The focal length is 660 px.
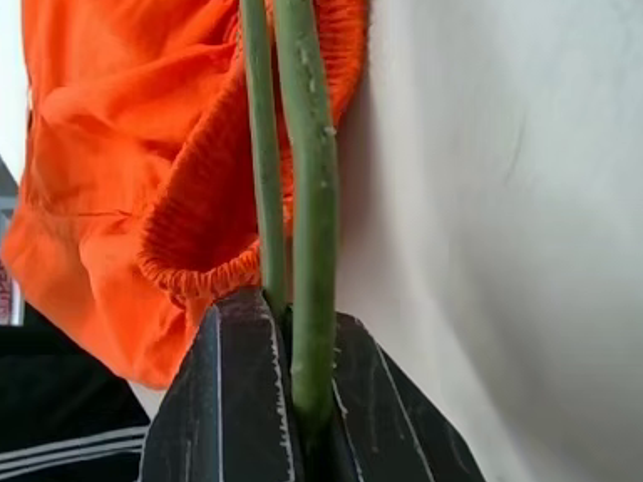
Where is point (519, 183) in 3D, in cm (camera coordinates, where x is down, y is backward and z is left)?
(-1.1, -12.9, -3.6)

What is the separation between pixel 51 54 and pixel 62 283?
0.124 metres

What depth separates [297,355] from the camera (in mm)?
68

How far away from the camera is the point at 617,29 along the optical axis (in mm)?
113

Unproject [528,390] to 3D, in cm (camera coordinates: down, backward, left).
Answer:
(2.8, -12.6, -3.8)

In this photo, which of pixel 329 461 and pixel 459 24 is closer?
pixel 329 461

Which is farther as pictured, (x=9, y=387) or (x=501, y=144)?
(x=9, y=387)

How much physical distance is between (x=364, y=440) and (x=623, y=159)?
7.2 cm

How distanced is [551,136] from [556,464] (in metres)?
0.058

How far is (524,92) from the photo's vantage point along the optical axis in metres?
0.128

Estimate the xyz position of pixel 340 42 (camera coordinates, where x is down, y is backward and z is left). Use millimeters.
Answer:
(-46, -159, -4)

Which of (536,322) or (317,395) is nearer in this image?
(317,395)

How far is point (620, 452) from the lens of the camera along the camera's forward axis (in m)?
0.112

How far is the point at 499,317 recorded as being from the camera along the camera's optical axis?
0.432 ft

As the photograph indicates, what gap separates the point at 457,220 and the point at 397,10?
0.169 feet

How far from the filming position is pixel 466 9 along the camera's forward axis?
0.457 ft

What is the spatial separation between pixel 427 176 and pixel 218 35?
0.246 ft

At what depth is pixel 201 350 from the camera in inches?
2.84

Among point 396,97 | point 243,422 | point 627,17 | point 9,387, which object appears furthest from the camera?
point 9,387

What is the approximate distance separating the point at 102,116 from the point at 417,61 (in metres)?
0.110

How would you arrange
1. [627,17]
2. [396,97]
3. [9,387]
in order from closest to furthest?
[627,17], [396,97], [9,387]

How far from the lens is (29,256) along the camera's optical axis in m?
0.341

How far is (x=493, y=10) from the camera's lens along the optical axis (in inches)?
5.26
